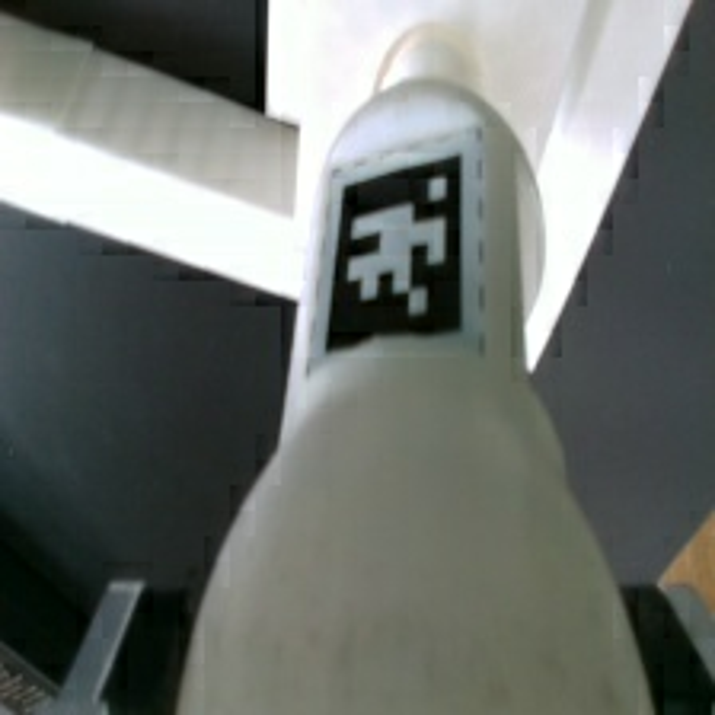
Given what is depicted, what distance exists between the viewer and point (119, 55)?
0.583 feet

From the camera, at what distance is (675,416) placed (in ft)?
0.817

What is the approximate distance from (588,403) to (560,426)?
0.015 metres

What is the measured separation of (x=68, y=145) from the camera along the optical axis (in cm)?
16.0

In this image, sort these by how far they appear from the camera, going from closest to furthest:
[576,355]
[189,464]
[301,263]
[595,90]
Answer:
1. [595,90]
2. [301,263]
3. [576,355]
4. [189,464]

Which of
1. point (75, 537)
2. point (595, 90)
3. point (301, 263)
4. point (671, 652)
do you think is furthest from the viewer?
point (75, 537)

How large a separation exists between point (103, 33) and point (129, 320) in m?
0.081

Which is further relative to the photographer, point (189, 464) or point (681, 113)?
point (189, 464)

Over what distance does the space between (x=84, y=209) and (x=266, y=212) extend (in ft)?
0.198

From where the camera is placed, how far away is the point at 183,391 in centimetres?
25.1

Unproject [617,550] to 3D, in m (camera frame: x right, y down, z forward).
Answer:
(0.151, 0.066, 0.299)

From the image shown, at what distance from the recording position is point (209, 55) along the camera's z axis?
0.580 feet

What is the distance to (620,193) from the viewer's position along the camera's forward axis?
195 millimetres

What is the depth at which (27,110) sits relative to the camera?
0.523ft

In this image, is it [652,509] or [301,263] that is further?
[652,509]

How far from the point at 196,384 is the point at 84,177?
9.5cm

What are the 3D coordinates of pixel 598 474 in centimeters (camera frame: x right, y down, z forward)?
(12.5, 3.7, 26.9)

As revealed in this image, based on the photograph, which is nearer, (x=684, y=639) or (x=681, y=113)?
(x=684, y=639)

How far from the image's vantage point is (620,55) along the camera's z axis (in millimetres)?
141

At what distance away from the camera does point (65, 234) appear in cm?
21.3

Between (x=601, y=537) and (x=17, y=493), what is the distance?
339 millimetres

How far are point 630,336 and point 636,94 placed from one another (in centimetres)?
9.9

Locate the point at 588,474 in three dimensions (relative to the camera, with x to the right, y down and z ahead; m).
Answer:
(0.120, 0.037, 0.269)
